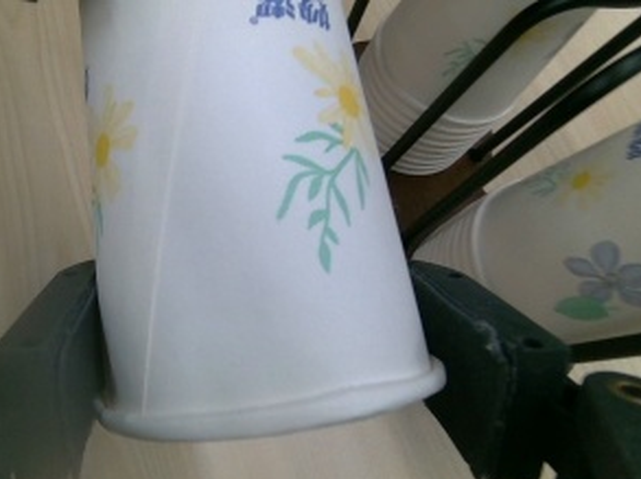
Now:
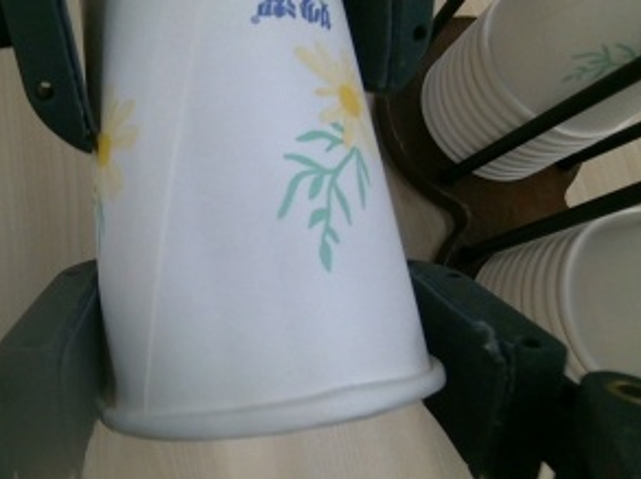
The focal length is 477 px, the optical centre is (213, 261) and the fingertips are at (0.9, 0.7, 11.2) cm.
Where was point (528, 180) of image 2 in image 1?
[446, 172]
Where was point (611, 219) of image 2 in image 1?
[502, 189]
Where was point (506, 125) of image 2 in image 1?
[409, 121]
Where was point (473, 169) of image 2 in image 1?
[391, 165]
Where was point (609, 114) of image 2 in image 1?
[490, 100]
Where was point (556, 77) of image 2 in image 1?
[437, 74]
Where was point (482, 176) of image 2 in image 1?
[400, 171]
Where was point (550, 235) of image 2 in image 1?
[460, 212]
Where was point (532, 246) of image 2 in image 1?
[447, 226]
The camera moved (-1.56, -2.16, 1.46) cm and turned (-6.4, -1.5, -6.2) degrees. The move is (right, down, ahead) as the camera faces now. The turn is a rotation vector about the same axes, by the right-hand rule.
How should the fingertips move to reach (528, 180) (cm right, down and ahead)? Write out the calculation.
Match in image 1: (446, 172)
Lens distortion: small
Without the rotation = (446, 172) rotated by (6.4, 1.5, 6.2) degrees = (479, 142)
Shift in x = 479 - 528 = -49 px
Pixels from centre = 479 - 213 = 266 px
Depth = (focal length × move right - pixels from centre × move ahead) / shift = (477 × (-1.56) - 266 × 1.46) / (-49) = (-744.12 - 388.36) / (-49) = -1132.48 / (-49) = 23.1 cm
Right of the camera ≈ 15.4 cm
Down from the camera ≈ -4.0 cm
From the fingertips = (right, down, depth) - fingertips = (15.4, -4.0, 23.1) - (0.9, 0.7, 11.2) = (14.5, -4.7, 11.9) cm
Between the fingers? no
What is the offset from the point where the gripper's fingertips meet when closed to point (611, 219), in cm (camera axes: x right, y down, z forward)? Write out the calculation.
Match in image 1: (502, 189)
Lens distortion: small
Without the rotation = (502, 189) rotated by (6.4, 1.5, 6.2) degrees = (535, 166)
Shift in x = 535 - 611 = -76 px
Pixels from centre = 535 - 213 = 322 px
Depth = (focal length × move right - pixels from centre × move ahead) / shift = (477 × (-1.56) - 322 × 1.46) / (-76) = (-744.12 - 470.12) / (-76) = -1214.24 / (-76) = 16.0 cm
Right of the camera = (x - centre x) × depth / focal length = (611 - 213) × 16.0 / 477 = 13.4 cm
Down from the camera = (y - centre y) × depth / focal length = (219 - 261) × 16.0 / 477 = -1.4 cm
From the fingertips = (right, down, depth) - fingertips = (13.4, -1.4, 16.0) - (0.9, 0.7, 11.2) = (12.5, -2.1, 4.8) cm
Between the fingers? no
